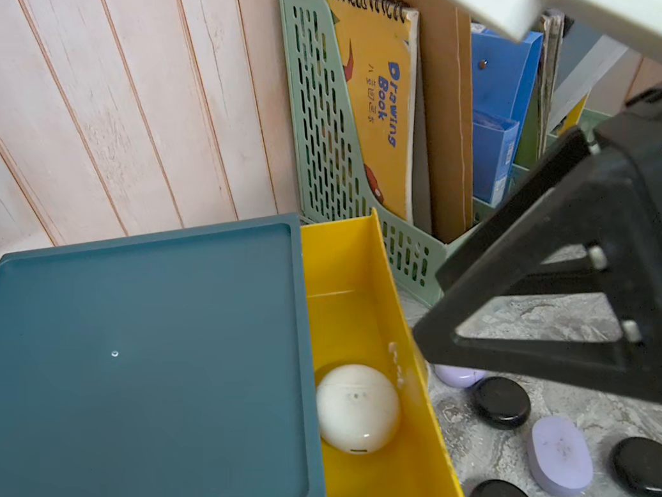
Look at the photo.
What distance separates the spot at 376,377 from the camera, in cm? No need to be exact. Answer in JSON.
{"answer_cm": 24}
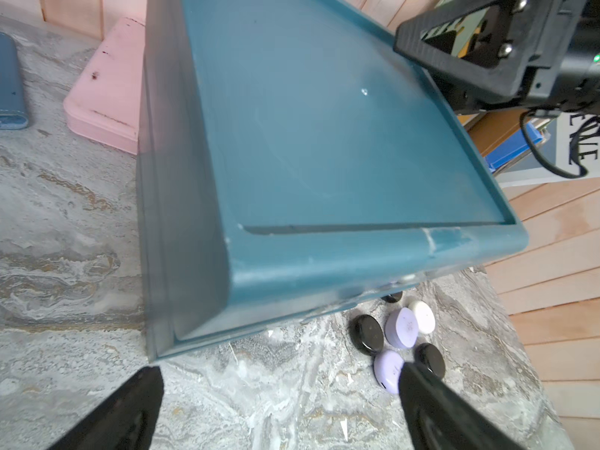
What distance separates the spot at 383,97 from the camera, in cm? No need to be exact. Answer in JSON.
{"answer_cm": 15}
